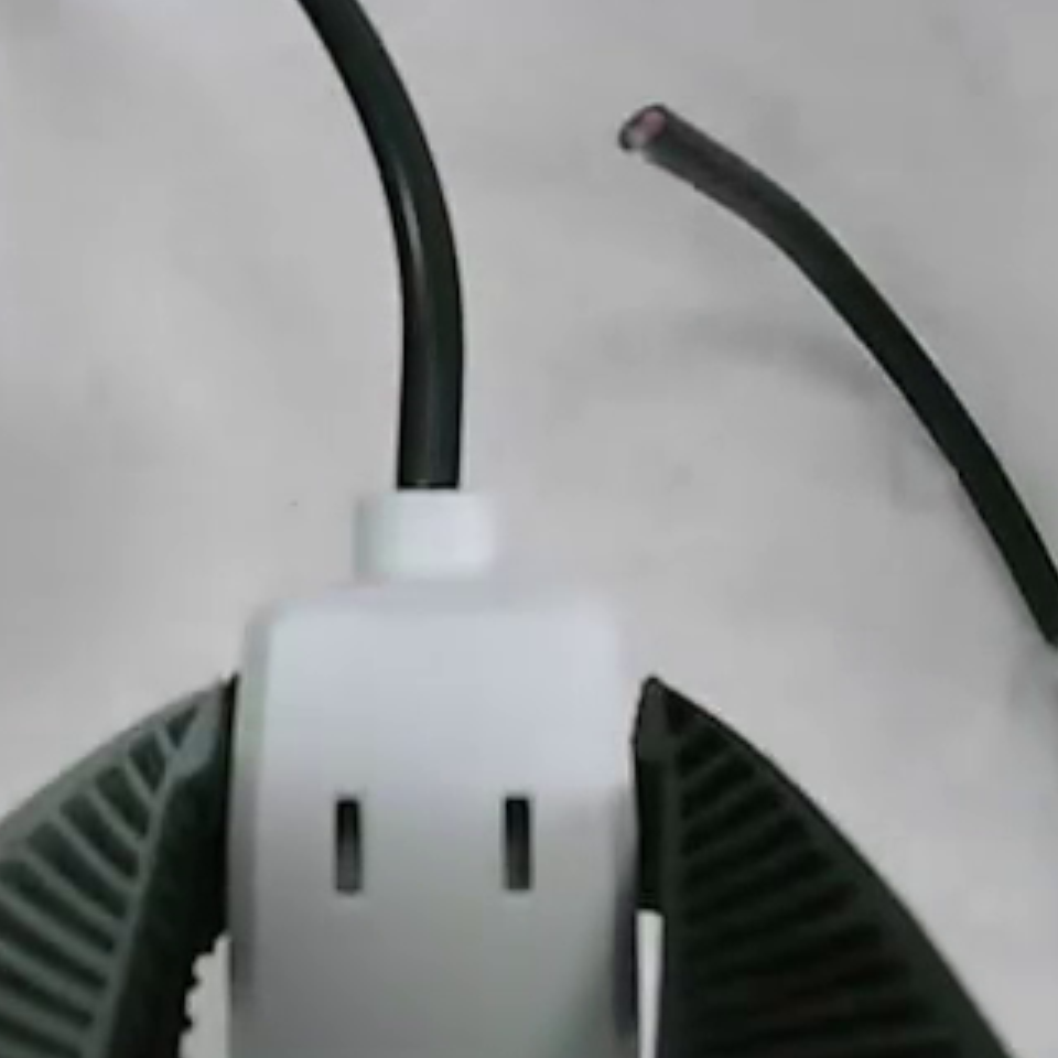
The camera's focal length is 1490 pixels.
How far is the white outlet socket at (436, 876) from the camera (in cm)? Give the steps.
Actual span ~ 2.9 cm
Edge pixels: (229, 876), (629, 876)
Span in pixels = 629 - 229 = 400 px
Depth = focal length * actual span / span in pixels = 1490 * 2.9 / 400 = 10.8 cm
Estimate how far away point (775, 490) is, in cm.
19.2
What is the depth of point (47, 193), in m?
0.19
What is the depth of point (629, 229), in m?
0.18
